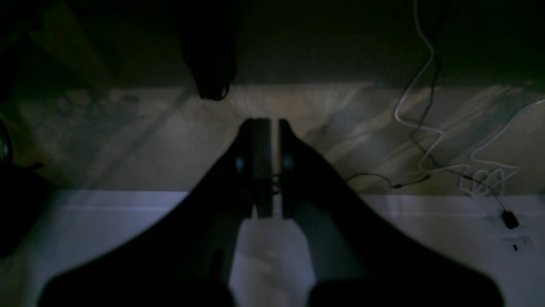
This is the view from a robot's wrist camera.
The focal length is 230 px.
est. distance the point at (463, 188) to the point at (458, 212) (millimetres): 120
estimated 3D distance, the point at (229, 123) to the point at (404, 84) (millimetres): 557
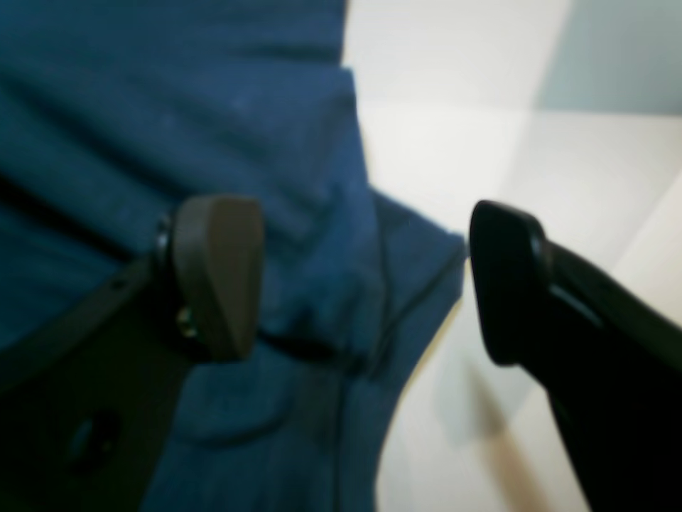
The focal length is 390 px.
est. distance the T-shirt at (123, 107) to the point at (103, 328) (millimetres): 125
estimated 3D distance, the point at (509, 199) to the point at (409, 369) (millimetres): 110
